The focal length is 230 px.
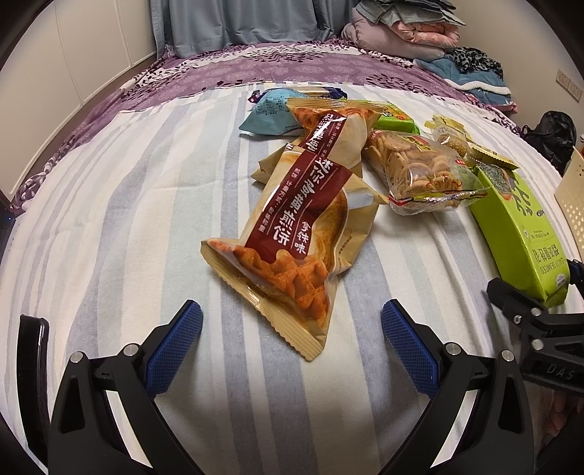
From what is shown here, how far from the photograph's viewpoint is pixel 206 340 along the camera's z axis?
4.14 inches

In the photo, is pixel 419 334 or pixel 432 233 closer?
pixel 419 334

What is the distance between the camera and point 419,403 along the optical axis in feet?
0.27

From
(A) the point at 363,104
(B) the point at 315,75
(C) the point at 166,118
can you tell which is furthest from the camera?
(B) the point at 315,75

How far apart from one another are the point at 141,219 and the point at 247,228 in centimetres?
11.1

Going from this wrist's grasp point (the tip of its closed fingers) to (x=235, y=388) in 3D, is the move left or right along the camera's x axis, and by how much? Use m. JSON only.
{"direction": "left", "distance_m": 0.027}

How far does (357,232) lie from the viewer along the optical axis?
11.8 cm

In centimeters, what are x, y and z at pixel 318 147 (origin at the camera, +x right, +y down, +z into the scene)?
(1.9, -6.1, 14.0)

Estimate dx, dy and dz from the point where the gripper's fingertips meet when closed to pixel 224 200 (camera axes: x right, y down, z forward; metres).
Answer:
(-0.047, -0.063, 0.027)

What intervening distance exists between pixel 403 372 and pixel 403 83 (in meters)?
0.86

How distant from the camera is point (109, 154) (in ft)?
0.78

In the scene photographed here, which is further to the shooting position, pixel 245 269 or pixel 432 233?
pixel 432 233

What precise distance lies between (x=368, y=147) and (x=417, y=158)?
0.05m

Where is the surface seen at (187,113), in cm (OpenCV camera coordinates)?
(-15.9, -19.7, 28.4)

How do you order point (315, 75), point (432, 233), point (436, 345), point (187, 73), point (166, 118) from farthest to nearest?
1. point (187, 73)
2. point (315, 75)
3. point (166, 118)
4. point (432, 233)
5. point (436, 345)

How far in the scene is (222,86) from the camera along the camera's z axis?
1.679 feet

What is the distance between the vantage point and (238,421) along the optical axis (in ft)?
0.27

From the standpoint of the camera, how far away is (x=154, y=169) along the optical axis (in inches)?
7.34

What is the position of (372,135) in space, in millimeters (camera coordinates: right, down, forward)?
(66, -83, 157)

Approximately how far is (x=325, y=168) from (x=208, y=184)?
0.10m

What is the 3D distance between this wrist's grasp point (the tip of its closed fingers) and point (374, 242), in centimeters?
6.3

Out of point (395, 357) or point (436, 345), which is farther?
point (395, 357)

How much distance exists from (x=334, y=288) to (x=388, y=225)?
62 mm

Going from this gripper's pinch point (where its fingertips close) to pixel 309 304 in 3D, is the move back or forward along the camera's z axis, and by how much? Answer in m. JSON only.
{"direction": "back", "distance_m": 0.035}

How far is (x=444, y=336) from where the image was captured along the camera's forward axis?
0.10 m

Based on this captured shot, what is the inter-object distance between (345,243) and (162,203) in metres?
0.14

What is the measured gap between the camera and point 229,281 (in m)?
0.10
